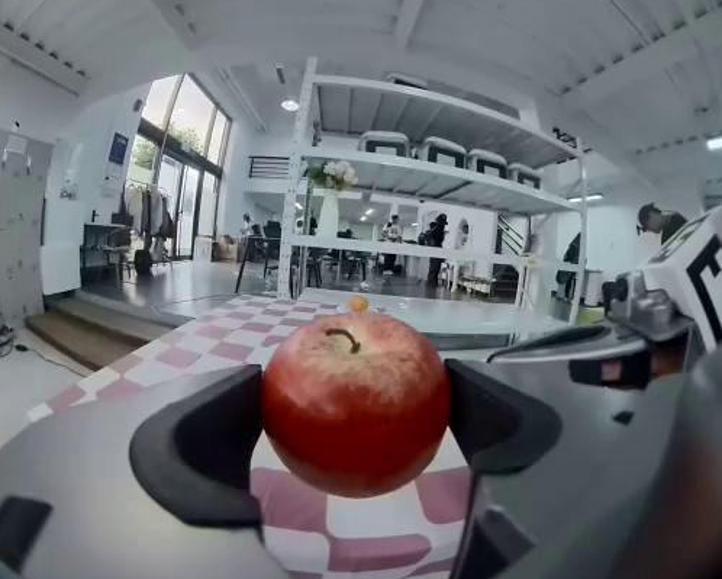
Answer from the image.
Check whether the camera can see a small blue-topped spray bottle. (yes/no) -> No
Does this frame include the apple? (yes/no) -> Yes
